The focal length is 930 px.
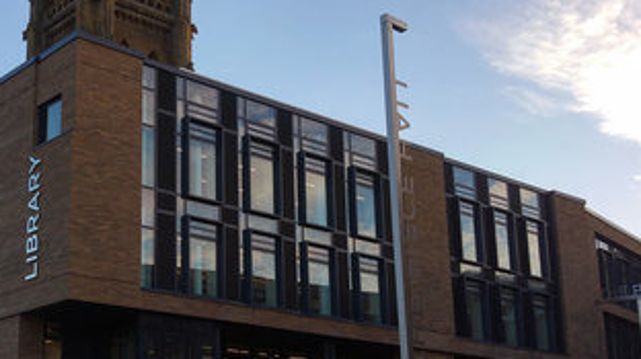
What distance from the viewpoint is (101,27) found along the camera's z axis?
201 feet

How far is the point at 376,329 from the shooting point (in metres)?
32.8

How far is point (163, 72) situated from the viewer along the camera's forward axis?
28604 millimetres

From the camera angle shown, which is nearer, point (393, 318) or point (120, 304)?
point (120, 304)

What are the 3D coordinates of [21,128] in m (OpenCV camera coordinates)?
(-9.17, -1.62, 27.74)

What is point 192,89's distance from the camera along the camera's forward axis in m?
29.3

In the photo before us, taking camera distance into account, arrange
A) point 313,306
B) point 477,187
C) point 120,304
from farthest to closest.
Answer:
point 477,187 > point 313,306 > point 120,304

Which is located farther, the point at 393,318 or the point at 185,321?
the point at 393,318

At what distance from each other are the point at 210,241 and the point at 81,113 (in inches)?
226

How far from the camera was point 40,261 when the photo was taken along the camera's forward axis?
2519 centimetres

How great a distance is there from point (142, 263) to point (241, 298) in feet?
12.7

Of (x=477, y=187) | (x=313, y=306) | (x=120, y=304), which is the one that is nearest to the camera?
(x=120, y=304)

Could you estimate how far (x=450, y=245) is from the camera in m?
37.7

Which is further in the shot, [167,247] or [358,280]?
[358,280]

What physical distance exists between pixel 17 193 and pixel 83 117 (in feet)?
11.7

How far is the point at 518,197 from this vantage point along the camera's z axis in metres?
42.1

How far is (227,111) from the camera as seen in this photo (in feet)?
99.0

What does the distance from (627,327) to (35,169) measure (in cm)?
3316

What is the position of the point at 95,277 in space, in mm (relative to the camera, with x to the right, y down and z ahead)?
(-6102, 2664, 24575)

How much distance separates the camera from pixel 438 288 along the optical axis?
35943 mm

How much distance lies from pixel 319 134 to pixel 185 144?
20.3 ft

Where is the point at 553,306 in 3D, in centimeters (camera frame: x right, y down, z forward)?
(1025, 569, 4252)

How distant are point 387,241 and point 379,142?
3.78m
